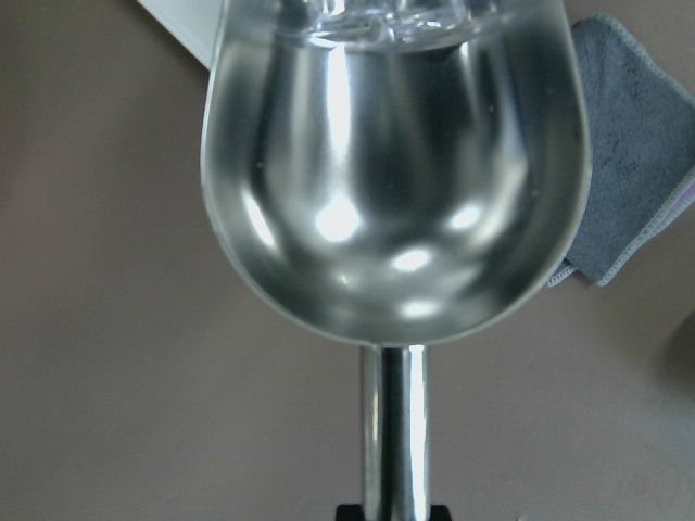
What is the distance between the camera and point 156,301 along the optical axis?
0.34m

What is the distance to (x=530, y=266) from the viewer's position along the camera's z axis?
6.34 inches

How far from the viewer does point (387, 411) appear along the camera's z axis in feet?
0.33

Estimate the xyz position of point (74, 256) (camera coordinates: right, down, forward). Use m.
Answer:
(-0.183, -0.001, 0.334)

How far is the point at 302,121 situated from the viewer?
0.15 m

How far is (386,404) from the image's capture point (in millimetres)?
101

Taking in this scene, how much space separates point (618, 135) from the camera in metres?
0.31

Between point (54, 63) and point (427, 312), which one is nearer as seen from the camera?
point (427, 312)

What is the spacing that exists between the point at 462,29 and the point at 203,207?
217mm

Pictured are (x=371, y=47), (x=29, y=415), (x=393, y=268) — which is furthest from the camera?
(x=29, y=415)

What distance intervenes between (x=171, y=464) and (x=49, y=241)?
17.3 cm

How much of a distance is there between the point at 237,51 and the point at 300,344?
0.724 feet

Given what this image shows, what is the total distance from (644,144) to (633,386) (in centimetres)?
15.9

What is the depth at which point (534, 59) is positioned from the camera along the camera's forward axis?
195mm

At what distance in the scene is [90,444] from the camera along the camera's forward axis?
35.0 centimetres

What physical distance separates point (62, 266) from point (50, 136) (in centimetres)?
8.5

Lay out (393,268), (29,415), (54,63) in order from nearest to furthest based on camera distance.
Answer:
1. (393,268)
2. (54,63)
3. (29,415)

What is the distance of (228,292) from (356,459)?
5.71 inches

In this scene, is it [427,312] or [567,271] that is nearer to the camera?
[427,312]

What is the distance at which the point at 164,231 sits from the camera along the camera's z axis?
330mm

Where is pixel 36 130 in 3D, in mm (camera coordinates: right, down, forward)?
(-202, -83, 324)

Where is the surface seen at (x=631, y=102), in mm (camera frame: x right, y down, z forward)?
(174, -96, 308)

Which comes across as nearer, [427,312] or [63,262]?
[427,312]
